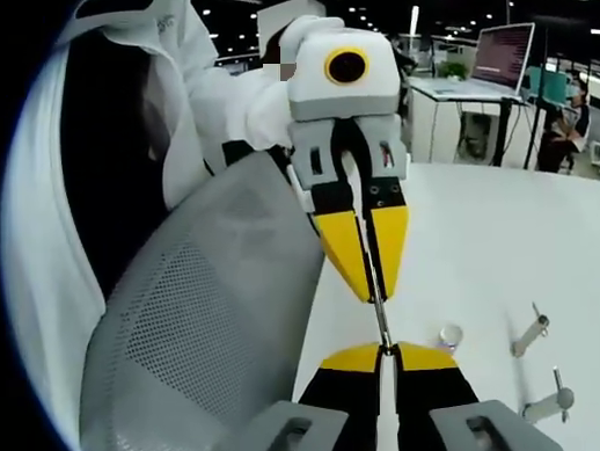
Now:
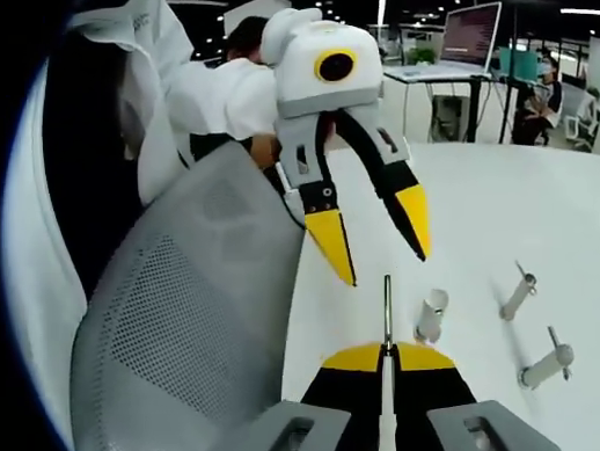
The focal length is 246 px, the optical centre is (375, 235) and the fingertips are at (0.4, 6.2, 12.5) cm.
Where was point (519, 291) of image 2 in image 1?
[531, 331]
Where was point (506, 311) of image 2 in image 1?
[517, 348]
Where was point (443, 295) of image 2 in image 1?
[457, 330]
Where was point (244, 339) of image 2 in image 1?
[259, 345]
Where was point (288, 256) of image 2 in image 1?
[309, 270]
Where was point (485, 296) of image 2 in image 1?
[499, 327]
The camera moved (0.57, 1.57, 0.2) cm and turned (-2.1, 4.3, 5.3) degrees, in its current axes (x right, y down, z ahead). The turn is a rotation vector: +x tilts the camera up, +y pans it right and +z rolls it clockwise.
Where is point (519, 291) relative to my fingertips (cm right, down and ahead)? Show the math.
In image 1: (531, 331)
Lens distortion: too large to triangulate
Estimated depth ≈ 19.4 cm
Right of the camera ≈ 13.2 cm
Down from the camera ≈ 5.1 cm
From the fingertips = (right, down, depth) - fingertips = (13.2, 5.1, 19.4) - (0.4, 6.2, 12.5) = (12.8, -1.1, 6.9) cm
Between the fingers? no
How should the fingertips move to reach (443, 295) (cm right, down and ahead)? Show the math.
In image 1: (457, 330)
Lens distortion: too large to triangulate
Estimated depth ≈ 18.0 cm
Right of the camera ≈ 5.2 cm
Down from the camera ≈ 4.6 cm
From the fingertips = (right, down, depth) - fingertips = (5.2, 4.6, 18.0) - (0.4, 6.2, 12.5) = (4.8, -1.6, 5.5) cm
Between the fingers? no
